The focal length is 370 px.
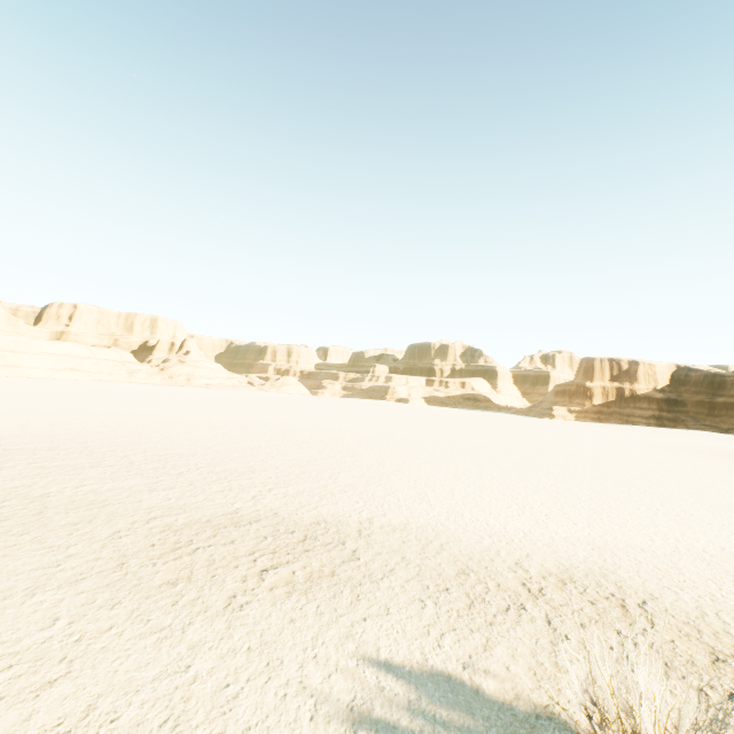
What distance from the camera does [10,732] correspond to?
133 inches

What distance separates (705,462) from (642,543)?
87.2 feet

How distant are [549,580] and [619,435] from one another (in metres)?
55.1

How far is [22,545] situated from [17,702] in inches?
169

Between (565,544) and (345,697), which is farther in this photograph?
(565,544)

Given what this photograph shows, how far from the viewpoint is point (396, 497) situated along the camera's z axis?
12008 millimetres

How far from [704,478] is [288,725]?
26344 millimetres

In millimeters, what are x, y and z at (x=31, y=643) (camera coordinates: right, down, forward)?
(-4085, 3373, 4469)

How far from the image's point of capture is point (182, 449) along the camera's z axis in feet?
55.3

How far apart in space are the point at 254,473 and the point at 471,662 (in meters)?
10.4

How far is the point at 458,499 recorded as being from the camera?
40.5ft

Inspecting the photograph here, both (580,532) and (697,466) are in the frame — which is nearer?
(580,532)

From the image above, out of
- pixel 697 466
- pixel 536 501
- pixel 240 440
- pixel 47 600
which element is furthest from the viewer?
pixel 697 466

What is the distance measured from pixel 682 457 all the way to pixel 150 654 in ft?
130

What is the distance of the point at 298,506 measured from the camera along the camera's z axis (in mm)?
10305

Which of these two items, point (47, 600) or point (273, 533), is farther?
point (273, 533)

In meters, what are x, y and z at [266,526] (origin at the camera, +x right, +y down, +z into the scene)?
(-2.37, 3.77, 8.66)

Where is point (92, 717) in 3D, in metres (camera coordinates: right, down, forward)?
(-2.69, 3.43, 3.60)

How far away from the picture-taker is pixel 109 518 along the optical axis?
8359mm

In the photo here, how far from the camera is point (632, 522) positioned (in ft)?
37.5

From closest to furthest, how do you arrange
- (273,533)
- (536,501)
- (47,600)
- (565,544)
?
(47,600) < (273,533) < (565,544) < (536,501)

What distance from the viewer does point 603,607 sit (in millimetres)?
6383

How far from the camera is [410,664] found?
4.65m
